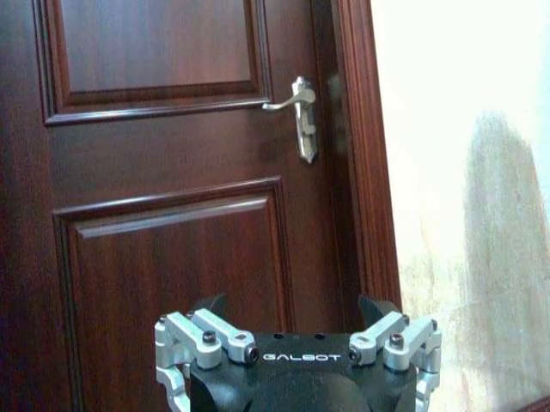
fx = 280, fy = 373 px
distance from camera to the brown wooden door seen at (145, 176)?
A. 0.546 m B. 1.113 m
A. 0.546 m
